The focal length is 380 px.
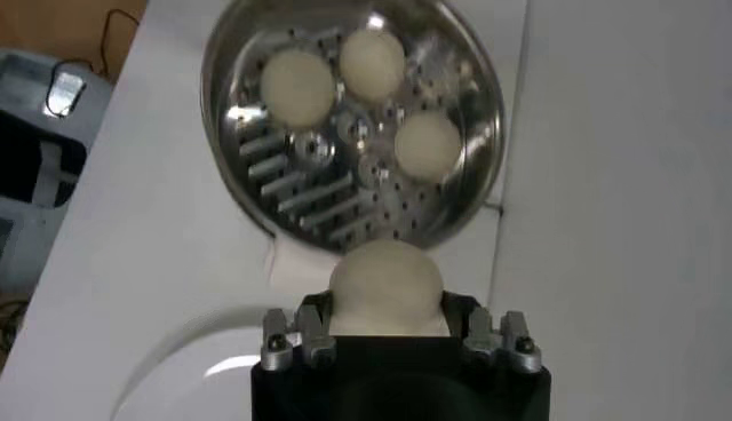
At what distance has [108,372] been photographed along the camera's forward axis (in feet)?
1.440

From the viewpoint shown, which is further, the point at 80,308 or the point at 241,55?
the point at 80,308

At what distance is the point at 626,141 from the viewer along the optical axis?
438mm

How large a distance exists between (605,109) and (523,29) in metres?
0.304

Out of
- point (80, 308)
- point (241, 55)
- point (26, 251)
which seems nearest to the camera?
point (241, 55)

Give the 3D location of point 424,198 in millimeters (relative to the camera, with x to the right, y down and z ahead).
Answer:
(59, -15, 402)

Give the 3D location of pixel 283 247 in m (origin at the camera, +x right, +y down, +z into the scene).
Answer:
(-0.076, 0.031, 0.325)

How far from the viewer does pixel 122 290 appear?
45.6 centimetres

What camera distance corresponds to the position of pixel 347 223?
379 millimetres

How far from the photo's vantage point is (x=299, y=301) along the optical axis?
0.510 metres

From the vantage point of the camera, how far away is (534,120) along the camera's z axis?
616 millimetres

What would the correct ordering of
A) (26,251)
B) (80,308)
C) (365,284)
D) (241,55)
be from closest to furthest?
1. (365,284)
2. (241,55)
3. (80,308)
4. (26,251)

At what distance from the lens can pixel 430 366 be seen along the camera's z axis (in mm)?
148

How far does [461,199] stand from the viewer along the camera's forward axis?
0.377 metres

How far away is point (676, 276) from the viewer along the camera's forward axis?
1.141ft

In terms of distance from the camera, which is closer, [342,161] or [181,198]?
[342,161]

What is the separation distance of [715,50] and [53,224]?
3.947ft

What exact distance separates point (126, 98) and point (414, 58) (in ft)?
1.244

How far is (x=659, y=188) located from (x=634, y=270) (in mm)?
89

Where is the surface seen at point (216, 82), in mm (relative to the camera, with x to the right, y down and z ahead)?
(-139, -117, 337)

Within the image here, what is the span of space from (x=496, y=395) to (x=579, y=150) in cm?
46.7

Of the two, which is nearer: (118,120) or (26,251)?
(118,120)

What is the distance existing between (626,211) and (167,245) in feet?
1.805
